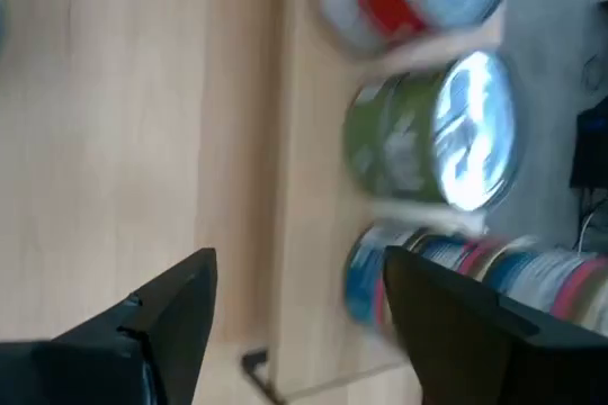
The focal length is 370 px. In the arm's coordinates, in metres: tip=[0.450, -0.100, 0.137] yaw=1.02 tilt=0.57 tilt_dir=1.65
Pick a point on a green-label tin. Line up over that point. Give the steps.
Green-label tin: pixel (435, 134)
Spot straight below the gripper: (182, 223)
Offset right in the picture ≈ 0.095 m
Offset up in the picture ≈ 0.049 m
Picture right, in the arm's axes = (cos(yaw), sin(yaw)) = (cos(1.02), sin(1.02)) = (0.523, 0.852)
Picture up, in the arm's axes = (-sin(yaw), cos(yaw)) = (-0.852, 0.523)
Move = offset right · picture right + offset up · picture up = 0.095 · (0.523, 0.852) + 0.049 · (-0.852, 0.523) = (0.008, 0.107) m
Target = tip + move = (0.450, -0.100) + (0.008, 0.107) = (0.458, 0.007) m
Distance to move = √(0.008² + 0.107²) = 0.107 m
Lined up to begin with (within 0.02 m)? 0.107 ≥ 0.02, so no
